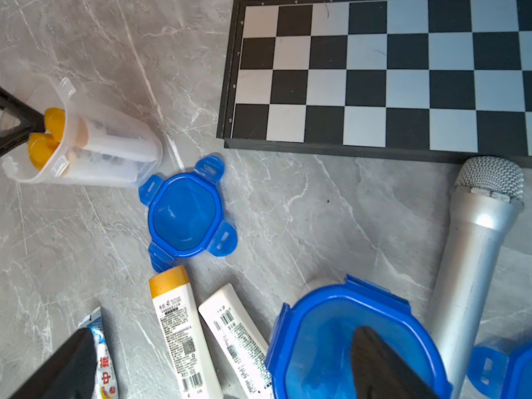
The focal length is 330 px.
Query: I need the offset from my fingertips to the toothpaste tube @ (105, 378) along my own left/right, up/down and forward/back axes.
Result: left: 4.7 inches; down: 9.5 inches; forward: 5.4 inches
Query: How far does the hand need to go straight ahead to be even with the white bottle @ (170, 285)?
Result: 6.8 inches
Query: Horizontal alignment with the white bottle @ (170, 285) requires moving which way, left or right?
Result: left
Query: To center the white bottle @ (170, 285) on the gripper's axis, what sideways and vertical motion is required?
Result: left: 2.1 inches; down: 6.3 inches
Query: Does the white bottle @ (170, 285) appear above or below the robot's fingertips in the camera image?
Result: above
